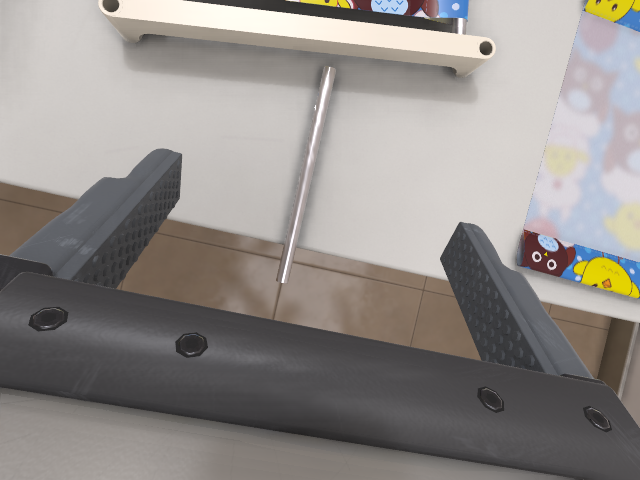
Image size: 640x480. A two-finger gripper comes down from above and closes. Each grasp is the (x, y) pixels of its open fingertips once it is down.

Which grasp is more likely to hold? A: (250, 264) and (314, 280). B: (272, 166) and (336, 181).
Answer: B

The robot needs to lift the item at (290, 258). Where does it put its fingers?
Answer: [[283, 171], [325, 181]]

